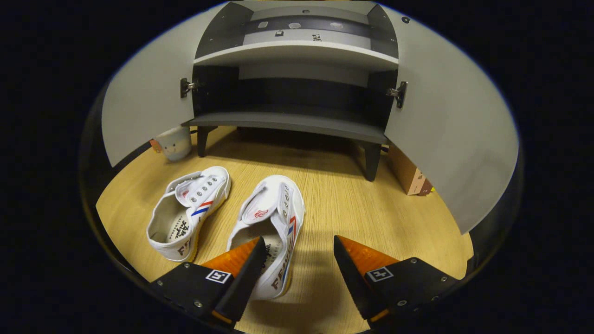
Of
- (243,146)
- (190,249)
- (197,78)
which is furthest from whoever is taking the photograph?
(243,146)

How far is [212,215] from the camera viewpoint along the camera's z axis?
0.221 meters

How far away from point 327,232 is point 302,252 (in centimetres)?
5.6

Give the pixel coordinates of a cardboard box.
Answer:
[409,172]

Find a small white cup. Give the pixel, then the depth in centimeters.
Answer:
[175, 143], 30.0 centimeters

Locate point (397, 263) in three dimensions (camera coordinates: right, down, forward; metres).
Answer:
(0.068, 0.072, 0.064)

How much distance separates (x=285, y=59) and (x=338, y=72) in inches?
7.66

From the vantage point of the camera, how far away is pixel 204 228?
0.647 ft

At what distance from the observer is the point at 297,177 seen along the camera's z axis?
0.330 metres

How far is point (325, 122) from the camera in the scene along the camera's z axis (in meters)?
0.300

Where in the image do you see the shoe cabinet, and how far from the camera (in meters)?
(287, 121), 0.282 meters

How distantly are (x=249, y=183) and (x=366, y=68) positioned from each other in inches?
19.74

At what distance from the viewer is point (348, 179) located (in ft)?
1.093

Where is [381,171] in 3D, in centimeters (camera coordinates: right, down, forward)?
(23.7, 0.3, 37.0)

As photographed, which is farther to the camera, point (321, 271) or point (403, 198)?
point (403, 198)

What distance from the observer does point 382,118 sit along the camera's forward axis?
0.318 m

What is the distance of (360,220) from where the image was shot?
9.34 inches

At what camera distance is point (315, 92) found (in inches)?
18.31

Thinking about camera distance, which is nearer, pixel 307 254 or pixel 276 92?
pixel 307 254

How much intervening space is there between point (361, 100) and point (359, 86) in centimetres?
6.1
